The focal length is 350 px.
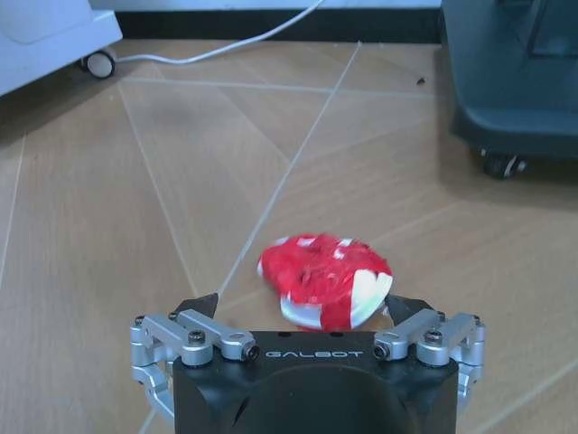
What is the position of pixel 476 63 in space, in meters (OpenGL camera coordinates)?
(0.177, 0.147, -0.327)

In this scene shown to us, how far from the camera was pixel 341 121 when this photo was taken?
0.450m

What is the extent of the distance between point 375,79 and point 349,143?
196mm

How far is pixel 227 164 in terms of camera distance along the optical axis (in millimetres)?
395

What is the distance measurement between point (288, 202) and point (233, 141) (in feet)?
0.461

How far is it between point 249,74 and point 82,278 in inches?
17.49

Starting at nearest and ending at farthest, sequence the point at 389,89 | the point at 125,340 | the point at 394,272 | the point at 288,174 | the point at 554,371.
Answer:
the point at 554,371 < the point at 125,340 < the point at 394,272 < the point at 288,174 < the point at 389,89

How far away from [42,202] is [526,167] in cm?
49.4

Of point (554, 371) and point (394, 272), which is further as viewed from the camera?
point (394, 272)

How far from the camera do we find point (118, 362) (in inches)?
9.01

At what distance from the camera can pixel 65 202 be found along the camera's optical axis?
36.5cm

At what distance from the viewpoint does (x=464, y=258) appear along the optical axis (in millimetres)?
271

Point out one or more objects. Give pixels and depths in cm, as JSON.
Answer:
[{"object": "red-and-white wrapper", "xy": [324, 280], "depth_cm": 22.0}]

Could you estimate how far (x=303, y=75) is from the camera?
22.73 inches

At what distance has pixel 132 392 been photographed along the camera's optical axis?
0.700 feet

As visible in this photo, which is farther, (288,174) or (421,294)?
(288,174)

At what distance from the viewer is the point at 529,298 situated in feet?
0.787

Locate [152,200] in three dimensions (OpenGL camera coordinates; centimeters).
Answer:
(-13.5, 2.1, -35.6)
